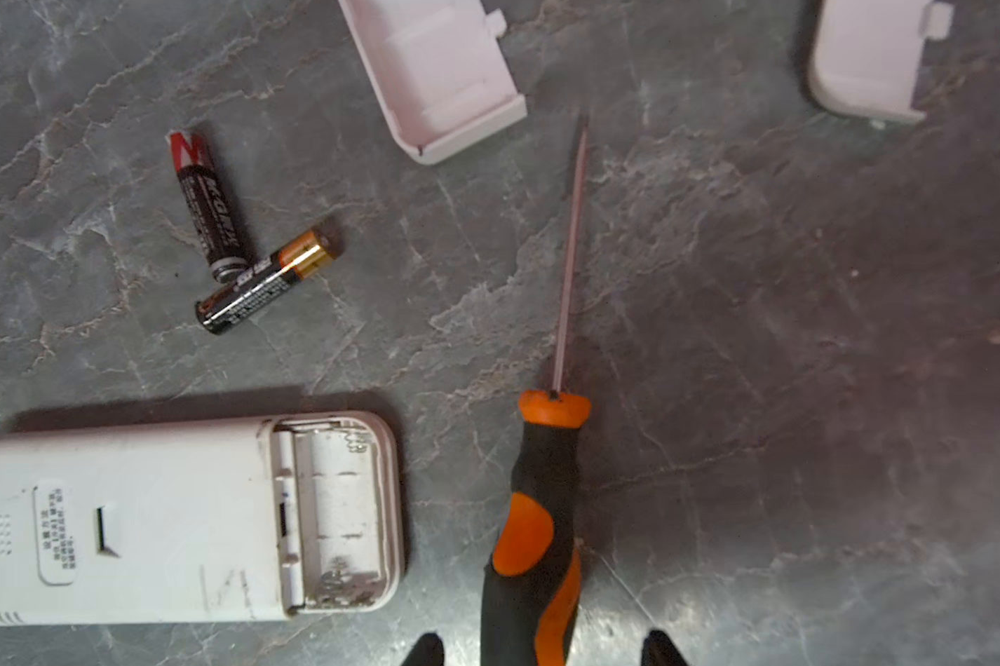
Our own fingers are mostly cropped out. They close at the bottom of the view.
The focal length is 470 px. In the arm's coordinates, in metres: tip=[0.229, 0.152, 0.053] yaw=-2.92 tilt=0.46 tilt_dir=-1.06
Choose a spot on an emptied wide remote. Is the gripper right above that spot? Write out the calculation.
Emptied wide remote: at (149, 519)
Spot straight below the gripper: (543, 607)
Offset right in the picture ≈ -0.112 m
Offset up in the picture ≈ 0.015 m
Picture right, in the arm's axes = (cos(yaw), sin(yaw)) = (cos(-2.92), sin(-2.92)) = (-0.976, -0.220)
Picture up, in the arm's axes = (-sin(yaw), cos(yaw)) = (0.220, -0.976)
Move = offset right × picture right + offset up × picture up = -0.112 × (-0.976, -0.220) + 0.015 × (0.220, -0.976) = (0.113, 0.010) m
Target = tip + move = (0.229, 0.152) + (0.113, 0.010) = (0.342, 0.162) m
Distance to move = √(0.113² + 0.010²) = 0.113 m
Lined up (within 0.02 m)? 0.113 ≥ 0.02, so no
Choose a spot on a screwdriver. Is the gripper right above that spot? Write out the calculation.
Screwdriver: at (538, 535)
Spot straight below the gripper: (543, 607)
Offset right in the picture ≈ -0.002 m
Offset up in the picture ≈ 0.016 m
Picture right, in the arm's axes = (cos(yaw), sin(yaw)) = (cos(-2.92), sin(-2.92)) = (-0.976, -0.220)
Picture up, in the arm's axes = (-sin(yaw), cos(yaw)) = (0.220, -0.976)
Move = offset right × picture right + offset up × picture up = -0.002 × (-0.976, -0.220) + 0.016 × (0.220, -0.976) = (0.005, -0.015) m
Target = tip + move = (0.229, 0.152) + (0.005, -0.015) = (0.234, 0.137) m
Distance to move = √(0.005² + (-0.015)²) = 0.016 m
Lined up (within 0.02 m)? 0.016 < 0.02, so yes
